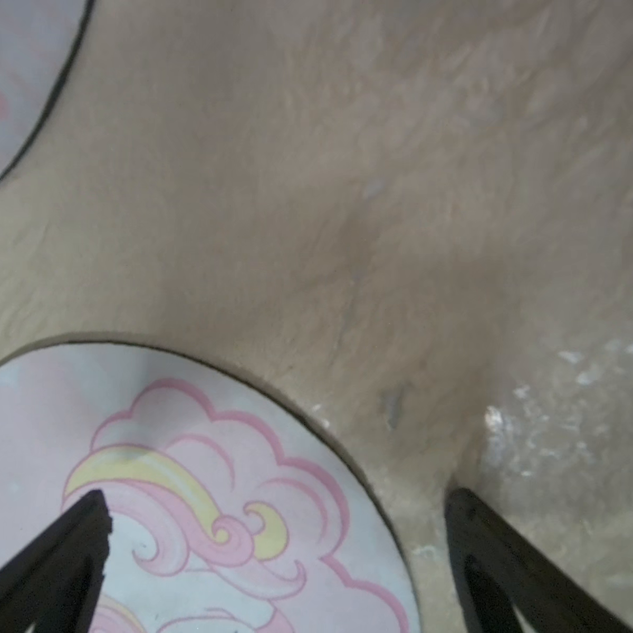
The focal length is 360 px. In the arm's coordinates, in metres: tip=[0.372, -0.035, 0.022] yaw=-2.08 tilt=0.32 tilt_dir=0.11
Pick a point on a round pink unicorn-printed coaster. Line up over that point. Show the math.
Round pink unicorn-printed coaster: at (216, 438)
Going straight down, the gripper lands at: (287, 486)
Error right in the picture: about -0.022 m
Error up in the picture: about 0.013 m
Picture right, in the arm's axes = (cos(yaw), sin(yaw)) = (cos(-2.08), sin(-2.08)) = (-0.487, -0.873)
Picture up, in the arm's axes = (-sin(yaw), cos(yaw)) = (0.873, -0.487)
Move = error right * picture right + error up * picture up = -0.022 * (-0.487, -0.873) + 0.013 * (0.873, -0.487) = (0.022, 0.013) m
New position = tip + move = (0.372, -0.035) + (0.022, 0.013) = (0.394, -0.022) m
Distance to move = sqrt(0.022^2 + 0.013^2) = 0.026 m
Lined up to begin with (within 0.02 m)? 0.026 >= 0.02, so no
